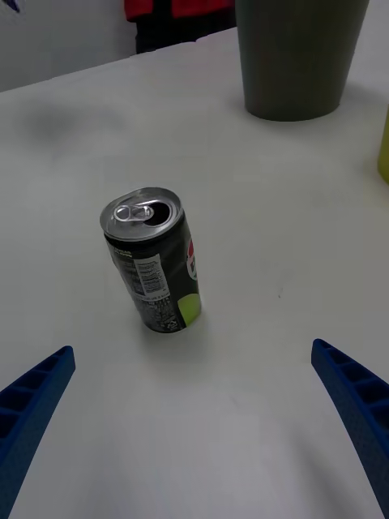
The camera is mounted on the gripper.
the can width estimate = 5.1 centimetres
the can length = 11.0 centimetres
